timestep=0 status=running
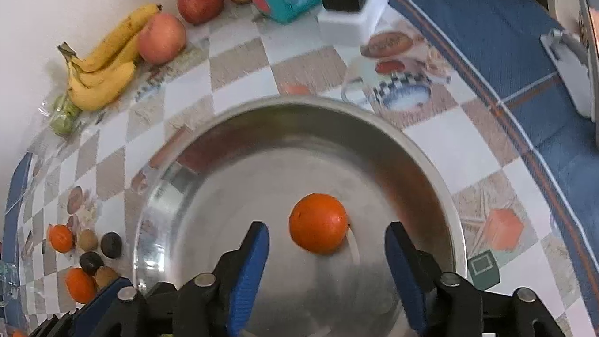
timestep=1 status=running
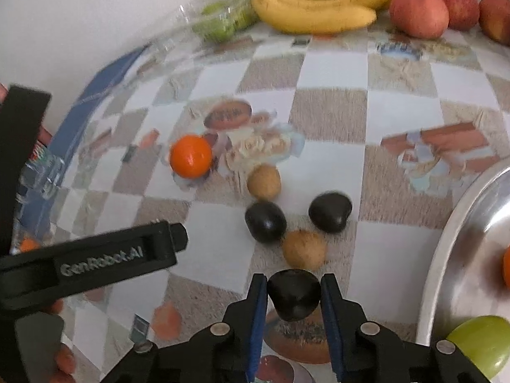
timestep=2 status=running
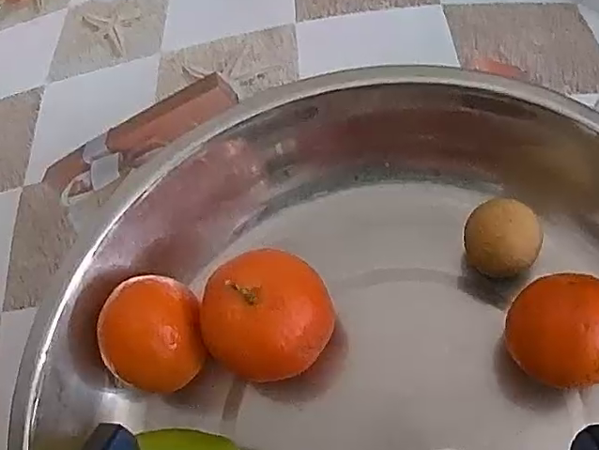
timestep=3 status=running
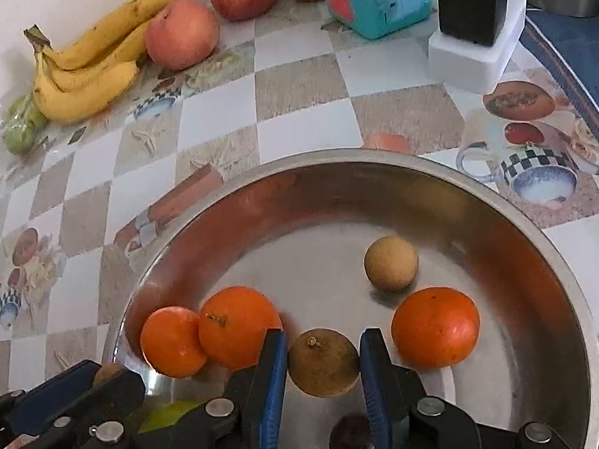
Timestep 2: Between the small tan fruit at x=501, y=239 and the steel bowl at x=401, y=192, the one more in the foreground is the small tan fruit.
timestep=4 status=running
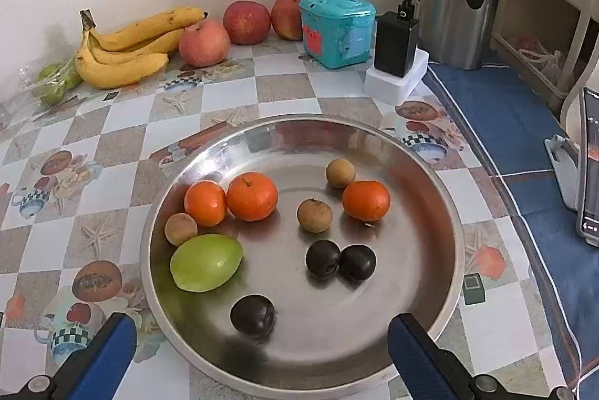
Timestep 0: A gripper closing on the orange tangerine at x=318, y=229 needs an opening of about 4 cm.
